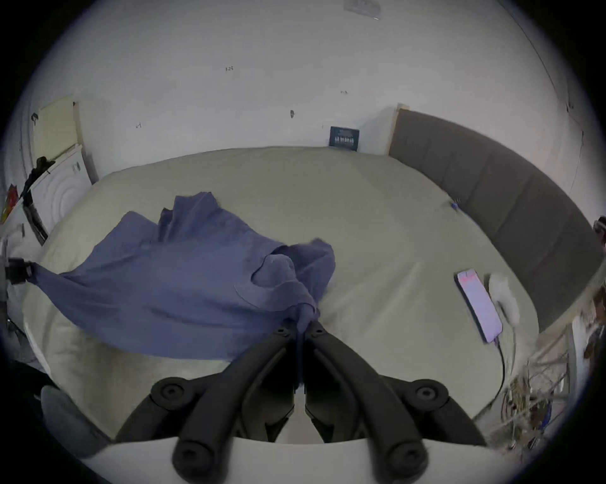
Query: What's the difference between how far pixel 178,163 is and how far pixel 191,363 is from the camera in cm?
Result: 56.3 cm.
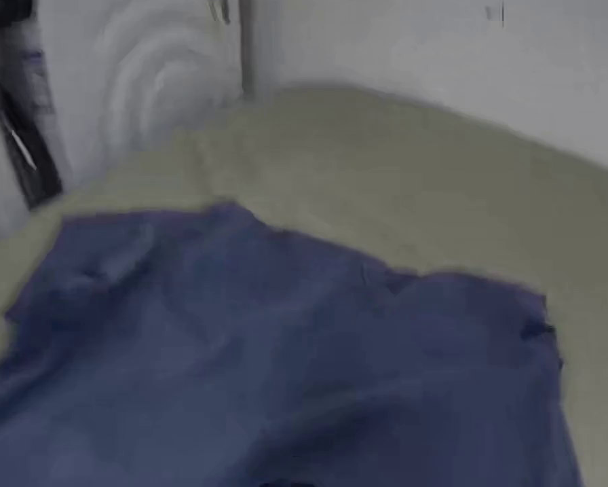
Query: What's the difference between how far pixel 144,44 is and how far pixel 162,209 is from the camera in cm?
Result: 28.2 cm.
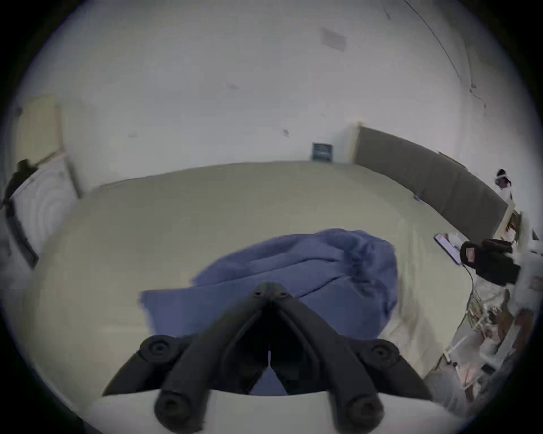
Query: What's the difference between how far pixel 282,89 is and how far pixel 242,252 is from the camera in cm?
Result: 43.7 cm.
